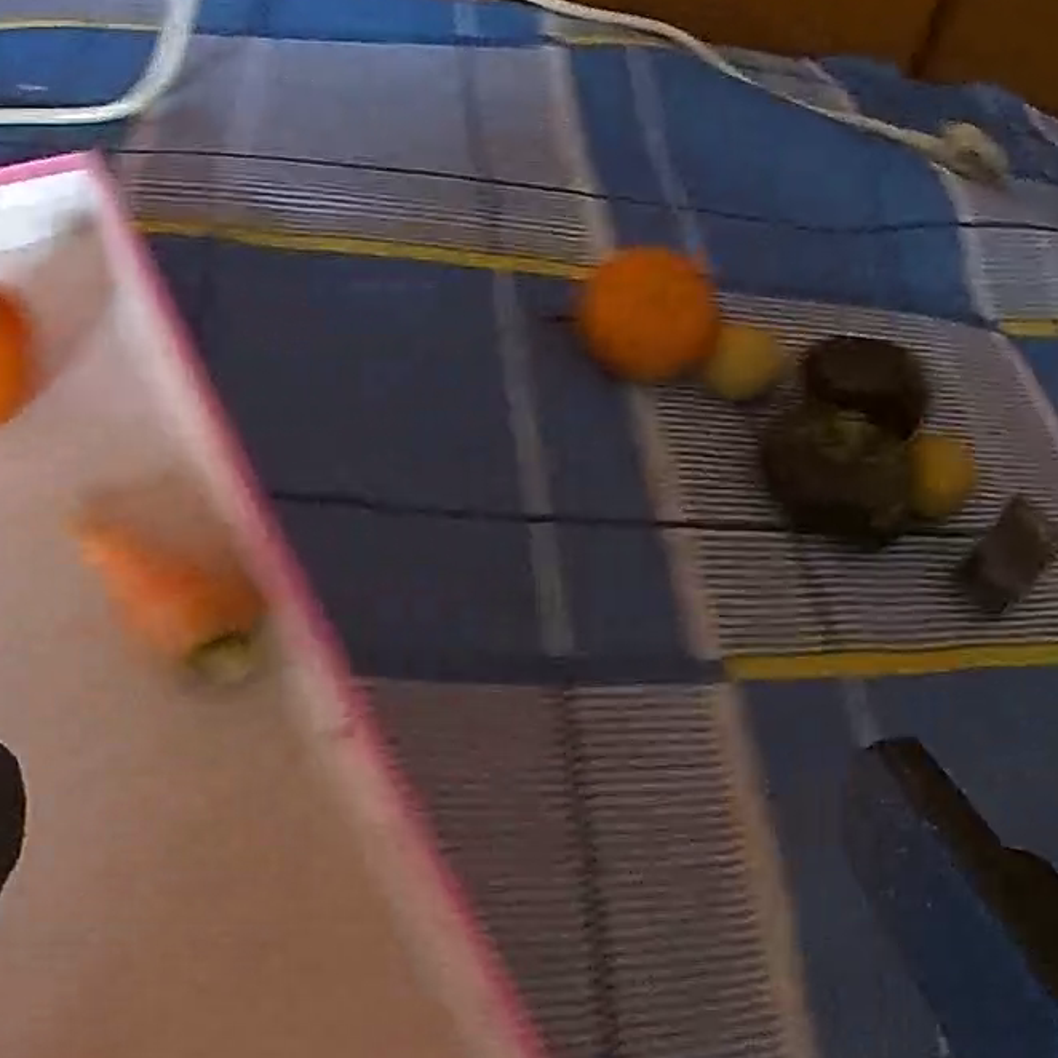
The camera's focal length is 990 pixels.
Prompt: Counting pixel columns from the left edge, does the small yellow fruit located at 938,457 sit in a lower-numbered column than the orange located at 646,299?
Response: no

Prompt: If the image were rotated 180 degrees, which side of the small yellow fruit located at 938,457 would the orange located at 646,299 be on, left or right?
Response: right

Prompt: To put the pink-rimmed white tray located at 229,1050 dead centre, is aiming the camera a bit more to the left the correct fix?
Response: yes

